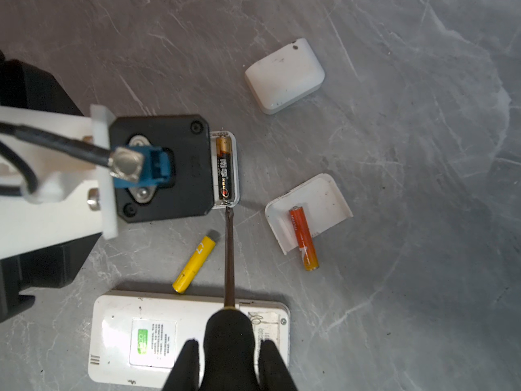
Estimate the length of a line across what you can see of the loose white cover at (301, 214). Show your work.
Physical size ≈ 5.7 cm
Edge pixels: (272, 231), (341, 192)
Size in pixels = √((341 − 272)² + (231 − 192)²) = 79 px
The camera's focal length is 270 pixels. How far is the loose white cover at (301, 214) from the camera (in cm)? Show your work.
Distance = focal length × physical size / size in pixels = 270 × 5.7 / 79 = 19.5 cm
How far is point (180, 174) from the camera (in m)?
0.09
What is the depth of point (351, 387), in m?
0.19
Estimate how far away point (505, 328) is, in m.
0.19
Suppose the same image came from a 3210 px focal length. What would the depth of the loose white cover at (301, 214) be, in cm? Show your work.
Distance = focal length × physical size / size in pixels = 3210 × 5.7 / 79 = 231.6 cm
